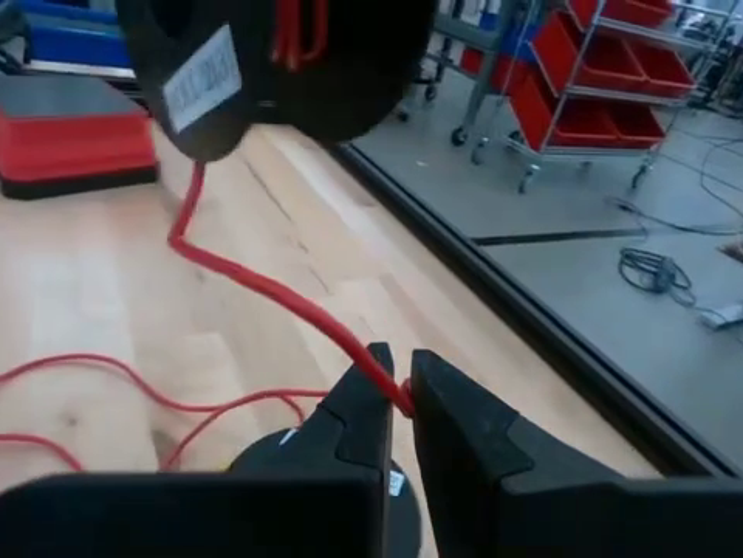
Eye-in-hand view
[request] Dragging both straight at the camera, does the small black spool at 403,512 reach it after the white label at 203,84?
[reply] yes
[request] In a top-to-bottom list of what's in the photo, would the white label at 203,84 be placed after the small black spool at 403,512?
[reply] no
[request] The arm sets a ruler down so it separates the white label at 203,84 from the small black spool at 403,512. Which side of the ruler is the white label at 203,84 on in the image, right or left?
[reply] left
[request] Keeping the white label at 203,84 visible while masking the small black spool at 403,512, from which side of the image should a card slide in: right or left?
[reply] right
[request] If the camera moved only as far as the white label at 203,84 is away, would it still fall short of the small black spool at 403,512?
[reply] yes
